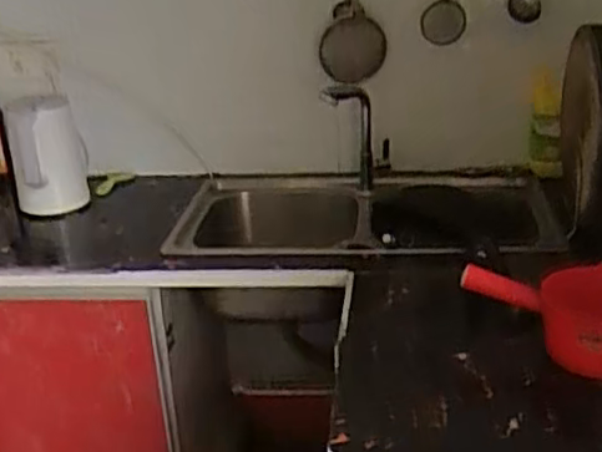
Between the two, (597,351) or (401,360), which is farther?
(401,360)

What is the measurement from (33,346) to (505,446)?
38.60 inches

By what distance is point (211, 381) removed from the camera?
1719 mm

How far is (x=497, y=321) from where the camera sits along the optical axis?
1.135 metres

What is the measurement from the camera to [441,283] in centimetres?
127.2

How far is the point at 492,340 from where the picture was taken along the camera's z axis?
1.121m

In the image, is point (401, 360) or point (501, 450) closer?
point (501, 450)

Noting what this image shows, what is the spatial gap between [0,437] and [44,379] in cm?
19.5

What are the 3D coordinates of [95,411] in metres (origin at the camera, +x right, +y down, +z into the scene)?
(-0.417, 0.378, 1.607)

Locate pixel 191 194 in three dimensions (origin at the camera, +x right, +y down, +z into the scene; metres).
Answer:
(-0.254, -0.072, 1.848)

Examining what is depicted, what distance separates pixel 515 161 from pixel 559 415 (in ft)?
3.145

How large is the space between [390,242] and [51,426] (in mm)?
809

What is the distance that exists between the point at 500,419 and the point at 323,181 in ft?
2.992

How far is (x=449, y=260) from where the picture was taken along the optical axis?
1.381 meters

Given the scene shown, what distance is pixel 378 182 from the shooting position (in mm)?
1776

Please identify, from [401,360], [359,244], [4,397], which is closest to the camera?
[401,360]

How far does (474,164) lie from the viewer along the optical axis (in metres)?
1.839

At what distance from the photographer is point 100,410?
1602mm

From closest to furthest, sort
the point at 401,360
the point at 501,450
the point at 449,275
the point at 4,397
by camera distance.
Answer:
the point at 501,450 < the point at 401,360 < the point at 449,275 < the point at 4,397

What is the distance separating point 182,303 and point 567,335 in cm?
80.5

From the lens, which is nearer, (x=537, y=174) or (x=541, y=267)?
(x=541, y=267)

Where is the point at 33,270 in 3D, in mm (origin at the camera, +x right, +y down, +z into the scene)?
(-484, 82, 1446)

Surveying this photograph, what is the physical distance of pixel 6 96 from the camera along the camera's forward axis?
5.978 ft
